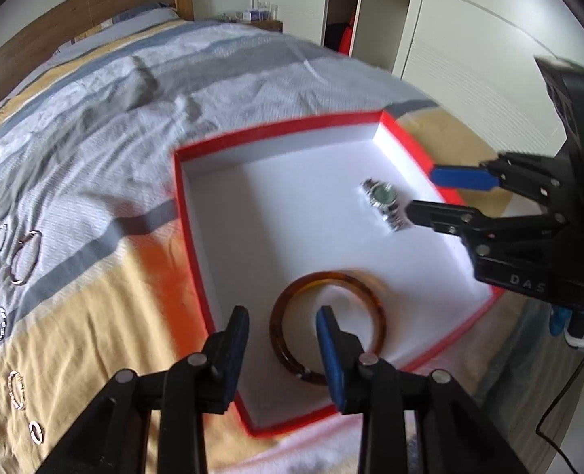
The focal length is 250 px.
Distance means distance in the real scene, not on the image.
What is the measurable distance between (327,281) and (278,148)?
0.13 metres

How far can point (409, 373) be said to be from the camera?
7.1 centimetres

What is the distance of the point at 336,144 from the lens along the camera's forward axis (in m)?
0.24

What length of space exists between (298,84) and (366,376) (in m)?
0.35

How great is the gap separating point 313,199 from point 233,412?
0.555ft

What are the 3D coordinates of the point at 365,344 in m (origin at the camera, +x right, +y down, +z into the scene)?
(0.050, 0.070, 0.149)

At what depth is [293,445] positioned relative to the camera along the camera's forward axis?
4.20 inches

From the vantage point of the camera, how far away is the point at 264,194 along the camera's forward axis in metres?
0.20

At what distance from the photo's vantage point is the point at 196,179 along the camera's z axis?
7.96 inches

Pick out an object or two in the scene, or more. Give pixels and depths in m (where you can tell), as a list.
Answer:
- amber bangle [371, 299]
- green dial [383, 196]: 0.193 m

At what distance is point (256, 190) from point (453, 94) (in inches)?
40.36

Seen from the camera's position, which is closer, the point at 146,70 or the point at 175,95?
the point at 175,95

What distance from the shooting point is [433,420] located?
0.05m

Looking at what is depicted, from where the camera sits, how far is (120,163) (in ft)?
0.69

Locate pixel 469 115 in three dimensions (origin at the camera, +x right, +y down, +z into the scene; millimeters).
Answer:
(717, -495, 721)

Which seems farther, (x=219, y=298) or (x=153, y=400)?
(x=219, y=298)

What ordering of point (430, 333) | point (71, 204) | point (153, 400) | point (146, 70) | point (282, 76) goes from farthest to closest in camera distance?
point (146, 70) → point (282, 76) → point (71, 204) → point (430, 333) → point (153, 400)

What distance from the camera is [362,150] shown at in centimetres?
23.8
